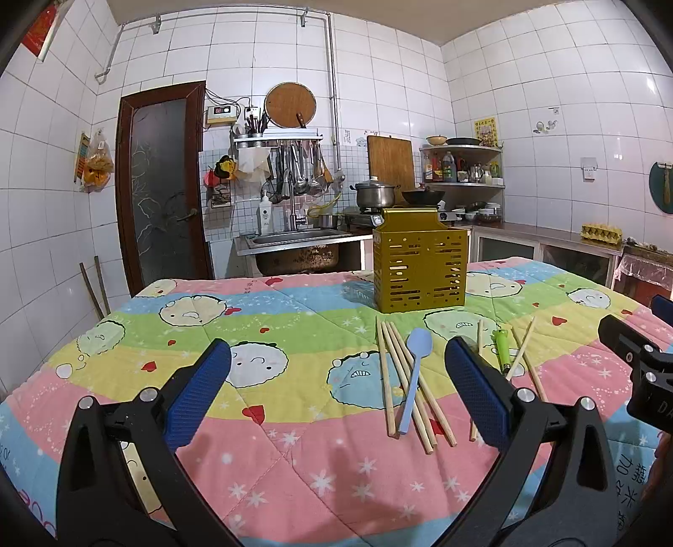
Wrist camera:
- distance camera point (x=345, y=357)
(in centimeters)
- Estimated at 29.4 cm.
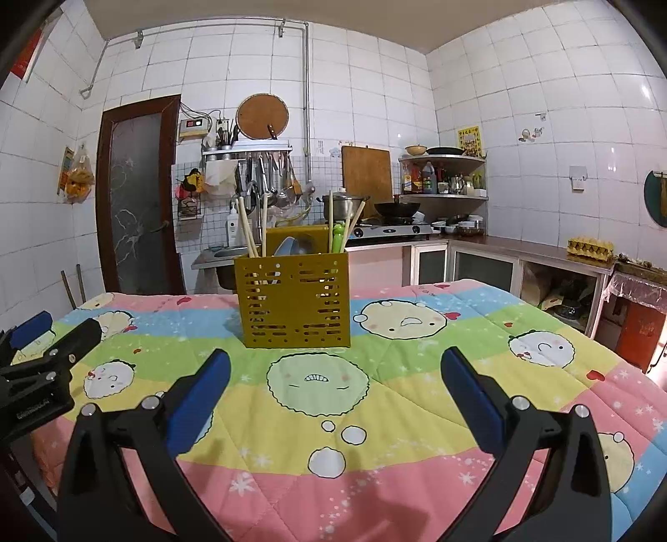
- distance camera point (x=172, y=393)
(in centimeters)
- Estimated at 7.0 cm.
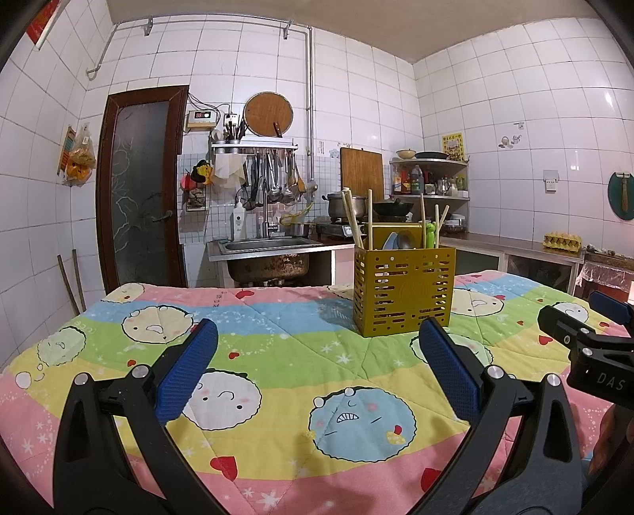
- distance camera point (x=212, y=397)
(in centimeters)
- Estimated at 20.3 cm.
